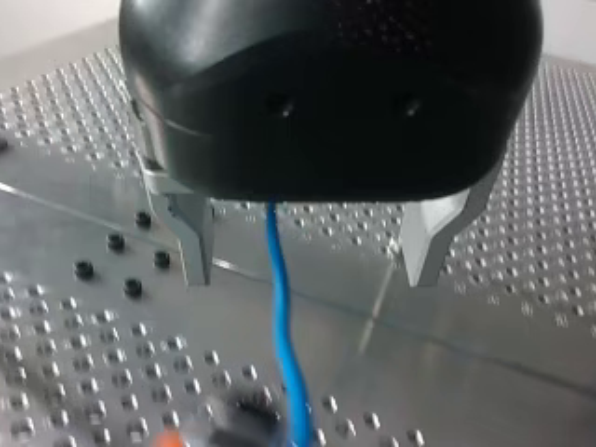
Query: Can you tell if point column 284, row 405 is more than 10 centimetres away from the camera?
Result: Yes
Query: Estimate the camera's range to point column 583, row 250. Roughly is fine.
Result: Approximately 41 centimetres
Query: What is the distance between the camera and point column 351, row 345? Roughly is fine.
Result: Approximately 29 centimetres
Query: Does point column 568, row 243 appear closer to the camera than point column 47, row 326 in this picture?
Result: No
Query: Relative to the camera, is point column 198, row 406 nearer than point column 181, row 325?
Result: Yes
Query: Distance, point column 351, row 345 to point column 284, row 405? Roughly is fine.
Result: Approximately 6 centimetres
